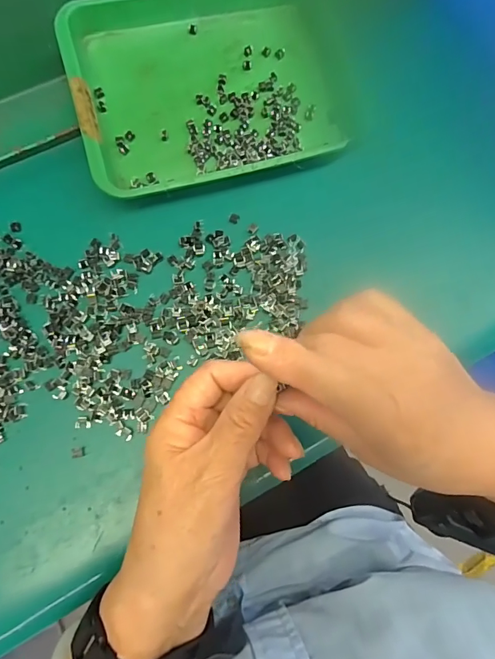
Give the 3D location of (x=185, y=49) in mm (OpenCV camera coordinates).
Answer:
(-51, -229, 349)

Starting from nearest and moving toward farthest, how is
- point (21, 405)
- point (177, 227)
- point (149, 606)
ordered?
point (149, 606) < point (21, 405) < point (177, 227)

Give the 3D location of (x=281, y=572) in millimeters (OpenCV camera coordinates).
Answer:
(30, 213, 375)

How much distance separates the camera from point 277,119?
0.34 meters

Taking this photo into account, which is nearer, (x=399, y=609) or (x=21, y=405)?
(x=399, y=609)

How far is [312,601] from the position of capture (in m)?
0.28

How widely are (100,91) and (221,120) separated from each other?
3.85 inches

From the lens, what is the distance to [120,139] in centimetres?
33.0

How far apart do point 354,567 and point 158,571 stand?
24.5 cm

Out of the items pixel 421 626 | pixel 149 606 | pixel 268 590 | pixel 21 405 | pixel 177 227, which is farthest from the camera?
pixel 268 590

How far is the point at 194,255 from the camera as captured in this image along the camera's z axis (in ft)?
1.03

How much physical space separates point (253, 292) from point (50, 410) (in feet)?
0.52

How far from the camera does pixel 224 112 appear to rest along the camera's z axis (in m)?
0.34

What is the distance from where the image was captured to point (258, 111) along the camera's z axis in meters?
0.34

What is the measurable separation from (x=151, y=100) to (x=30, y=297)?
0.598 feet

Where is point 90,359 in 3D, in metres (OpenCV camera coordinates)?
(-0.105, 0.020, 0.287)

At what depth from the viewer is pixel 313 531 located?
15.52 inches

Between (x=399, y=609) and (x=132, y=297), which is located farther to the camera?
(x=132, y=297)

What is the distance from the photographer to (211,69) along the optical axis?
0.35m

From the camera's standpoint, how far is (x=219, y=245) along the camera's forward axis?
0.32 meters

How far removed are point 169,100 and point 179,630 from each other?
1.169ft

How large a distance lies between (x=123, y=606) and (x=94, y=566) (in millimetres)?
70
